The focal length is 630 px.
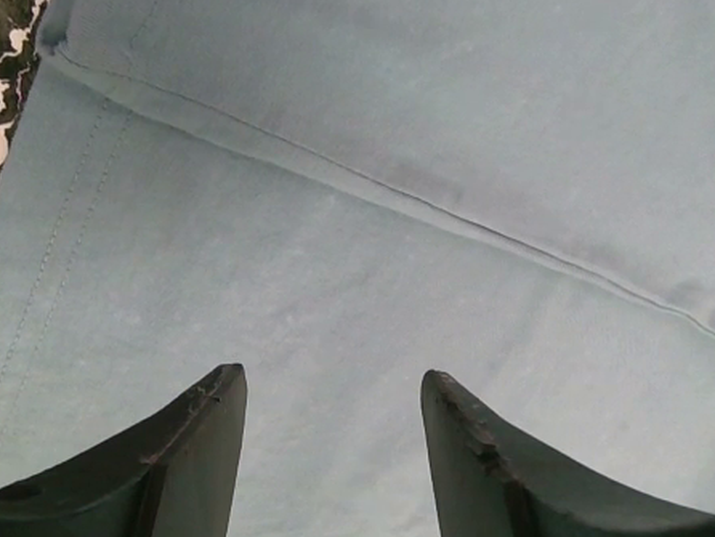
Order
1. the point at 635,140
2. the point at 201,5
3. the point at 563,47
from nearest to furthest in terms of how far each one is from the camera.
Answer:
the point at 201,5, the point at 563,47, the point at 635,140

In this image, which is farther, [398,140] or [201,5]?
[398,140]

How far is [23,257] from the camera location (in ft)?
0.544

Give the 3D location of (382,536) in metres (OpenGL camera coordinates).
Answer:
(0.012, -0.125, -0.286)

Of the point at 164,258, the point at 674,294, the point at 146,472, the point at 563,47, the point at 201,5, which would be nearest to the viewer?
the point at 146,472

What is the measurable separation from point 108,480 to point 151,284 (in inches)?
4.48

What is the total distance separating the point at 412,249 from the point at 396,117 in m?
0.048

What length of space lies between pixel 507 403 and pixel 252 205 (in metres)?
0.156

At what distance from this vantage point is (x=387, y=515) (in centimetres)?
28.1

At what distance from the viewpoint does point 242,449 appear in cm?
22.8

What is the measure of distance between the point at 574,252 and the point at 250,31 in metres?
0.155

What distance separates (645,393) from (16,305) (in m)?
0.293

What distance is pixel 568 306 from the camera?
26.7cm

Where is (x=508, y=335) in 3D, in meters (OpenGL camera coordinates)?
(0.063, -0.028, -0.260)

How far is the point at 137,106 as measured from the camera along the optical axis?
0.160 metres

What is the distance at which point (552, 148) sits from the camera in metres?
0.225

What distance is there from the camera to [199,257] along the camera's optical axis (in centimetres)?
18.8

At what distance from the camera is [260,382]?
21.7cm

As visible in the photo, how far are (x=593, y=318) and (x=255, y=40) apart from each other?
19.1 cm

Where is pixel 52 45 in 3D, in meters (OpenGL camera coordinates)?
(-0.068, 0.050, -0.139)

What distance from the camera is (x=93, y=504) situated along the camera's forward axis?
0.064 metres

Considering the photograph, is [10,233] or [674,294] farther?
[674,294]

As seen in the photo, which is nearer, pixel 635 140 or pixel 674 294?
pixel 635 140
